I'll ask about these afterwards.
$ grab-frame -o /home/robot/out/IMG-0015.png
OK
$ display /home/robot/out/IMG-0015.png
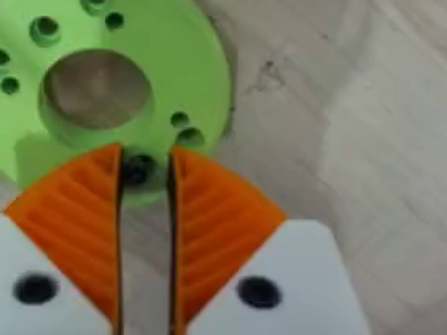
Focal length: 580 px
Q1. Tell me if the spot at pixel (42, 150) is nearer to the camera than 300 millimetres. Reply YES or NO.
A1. YES

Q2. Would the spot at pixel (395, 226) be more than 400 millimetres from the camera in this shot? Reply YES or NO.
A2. NO

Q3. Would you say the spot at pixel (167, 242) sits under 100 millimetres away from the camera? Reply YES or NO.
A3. NO

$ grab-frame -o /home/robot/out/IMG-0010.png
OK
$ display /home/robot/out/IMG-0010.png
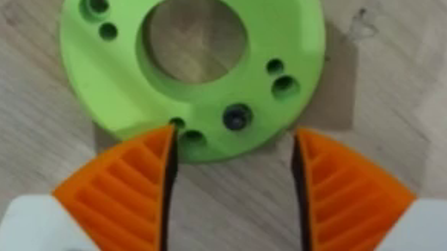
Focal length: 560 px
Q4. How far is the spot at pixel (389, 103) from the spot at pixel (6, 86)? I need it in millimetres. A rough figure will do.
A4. Measured point to point, the spot at pixel (389, 103) and the spot at pixel (6, 86) are 146 millimetres apart.

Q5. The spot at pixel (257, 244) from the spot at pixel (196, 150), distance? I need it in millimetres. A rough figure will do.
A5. In the real scene, the spot at pixel (257, 244) and the spot at pixel (196, 150) are separated by 64 millimetres, point to point.

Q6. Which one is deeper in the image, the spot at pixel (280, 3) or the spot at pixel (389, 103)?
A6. Between the spot at pixel (389, 103) and the spot at pixel (280, 3), the one lying at greater depth is the spot at pixel (389, 103).

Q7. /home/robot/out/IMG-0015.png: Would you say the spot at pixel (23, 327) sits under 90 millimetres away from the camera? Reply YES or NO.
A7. NO

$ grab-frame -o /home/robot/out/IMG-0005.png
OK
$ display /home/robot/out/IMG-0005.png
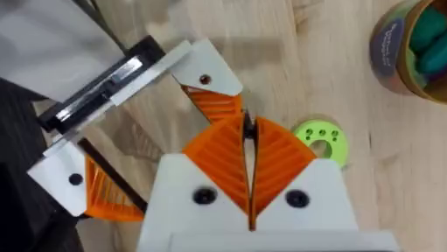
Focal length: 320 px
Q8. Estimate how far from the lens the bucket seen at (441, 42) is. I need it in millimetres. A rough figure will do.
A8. From the viewpoint of this photo, the bucket seen at (441, 42) is 376 millimetres away.

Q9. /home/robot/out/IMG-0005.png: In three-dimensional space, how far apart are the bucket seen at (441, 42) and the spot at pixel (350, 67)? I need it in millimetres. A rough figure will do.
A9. Going straight from the bucket seen at (441, 42) to the spot at pixel (350, 67) covers 113 millimetres.

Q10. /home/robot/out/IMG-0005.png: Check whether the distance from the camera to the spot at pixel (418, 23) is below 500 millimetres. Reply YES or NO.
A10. YES

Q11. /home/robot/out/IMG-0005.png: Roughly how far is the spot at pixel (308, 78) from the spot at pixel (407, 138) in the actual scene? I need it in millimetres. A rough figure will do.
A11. The real-world distance between the spot at pixel (308, 78) and the spot at pixel (407, 138) is approximately 189 millimetres.

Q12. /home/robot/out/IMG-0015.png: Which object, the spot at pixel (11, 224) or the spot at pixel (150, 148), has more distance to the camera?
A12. Out of the spot at pixel (11, 224) and the spot at pixel (150, 148), the one further from the camera is the spot at pixel (150, 148).

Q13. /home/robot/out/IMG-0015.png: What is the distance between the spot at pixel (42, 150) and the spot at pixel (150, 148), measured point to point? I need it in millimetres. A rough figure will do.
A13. The distance of the spot at pixel (42, 150) from the spot at pixel (150, 148) is about 37 millimetres.

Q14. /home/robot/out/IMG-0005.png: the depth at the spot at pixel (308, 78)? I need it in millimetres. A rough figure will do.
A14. From where the picture was taken, the spot at pixel (308, 78) is about 445 millimetres away.

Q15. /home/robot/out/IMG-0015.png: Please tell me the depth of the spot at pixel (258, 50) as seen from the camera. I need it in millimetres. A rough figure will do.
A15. The spot at pixel (258, 50) appears at a camera distance of 205 millimetres.

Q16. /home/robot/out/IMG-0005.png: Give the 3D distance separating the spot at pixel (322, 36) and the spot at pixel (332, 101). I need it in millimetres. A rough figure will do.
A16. A straight line from the spot at pixel (322, 36) to the spot at pixel (332, 101) would be 94 millimetres long.

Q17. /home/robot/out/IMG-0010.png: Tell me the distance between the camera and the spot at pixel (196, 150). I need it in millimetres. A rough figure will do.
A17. The distance from the camera to the spot at pixel (196, 150) is 200 millimetres.

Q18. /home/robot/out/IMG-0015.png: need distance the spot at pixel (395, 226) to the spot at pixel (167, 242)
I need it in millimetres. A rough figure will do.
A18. The spot at pixel (395, 226) and the spot at pixel (167, 242) sit about 93 millimetres from each other.

